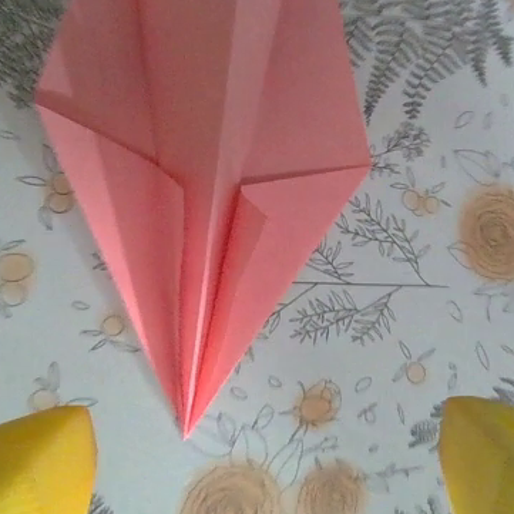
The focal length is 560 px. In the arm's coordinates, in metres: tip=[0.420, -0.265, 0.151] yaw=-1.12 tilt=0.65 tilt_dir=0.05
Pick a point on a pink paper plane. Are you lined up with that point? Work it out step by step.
Pink paper plane: pixel (200, 110)
Spot straight below the gripper: (174, 362)
Error right in the picture ≈ 0.007 m
Error up in the picture ≈ 0.092 m
Picture right, in the arm's axes = (cos(yaw), sin(yaw)) = (cos(-1.12), sin(-1.12)) = (0.436, -0.900)
Picture up, in the arm's axes = (-sin(yaw), cos(yaw)) = (0.900, 0.436)
Move = error right × picture right + error up × picture up = 0.007 × (0.436, -0.900) + 0.092 × (0.900, 0.436) = (0.086, 0.034) m
New position = tip + move = (0.420, -0.265) + (0.086, 0.034) = (0.506, -0.231) m
Length of the move = √(0.086² + 0.034²) = 0.092 m
Lined up (within 0.02 m)? 0.092 ≥ 0.02, so no
